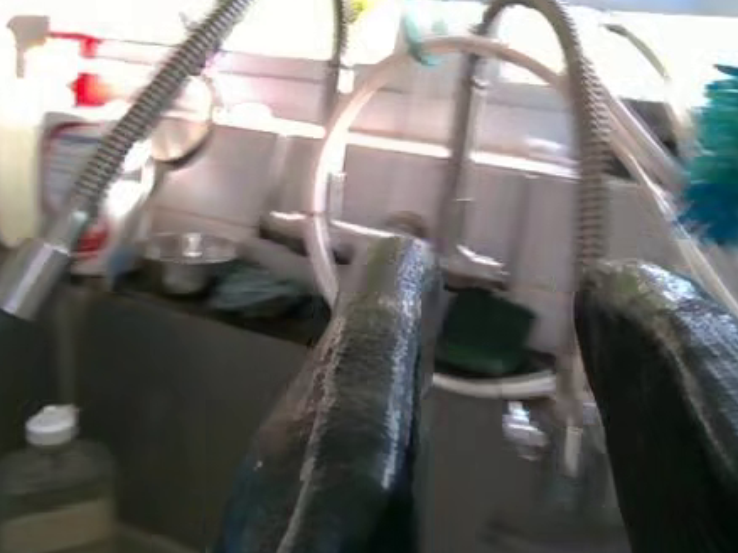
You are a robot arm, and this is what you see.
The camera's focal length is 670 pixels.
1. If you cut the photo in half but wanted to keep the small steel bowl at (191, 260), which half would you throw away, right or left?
right
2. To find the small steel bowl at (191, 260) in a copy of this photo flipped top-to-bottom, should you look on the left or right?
left
